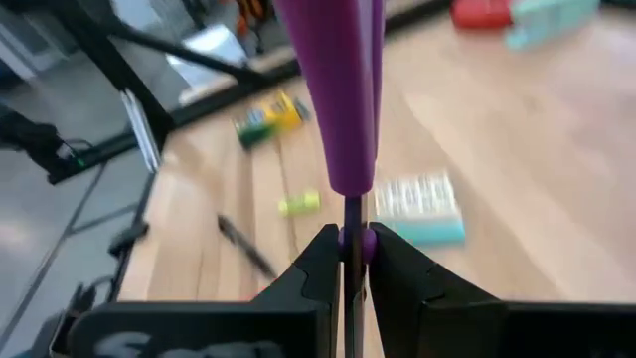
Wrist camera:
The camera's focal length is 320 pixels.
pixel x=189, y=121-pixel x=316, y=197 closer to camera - Pixel x=316, y=197
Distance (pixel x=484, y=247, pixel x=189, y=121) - 57.3 cm
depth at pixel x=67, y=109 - 375.2 cm
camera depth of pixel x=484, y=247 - 27.1 cm
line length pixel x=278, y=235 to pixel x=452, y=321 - 32.3 cm
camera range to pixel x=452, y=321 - 4.8 cm
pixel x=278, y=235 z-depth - 36.1 cm
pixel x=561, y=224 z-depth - 26.1 cm
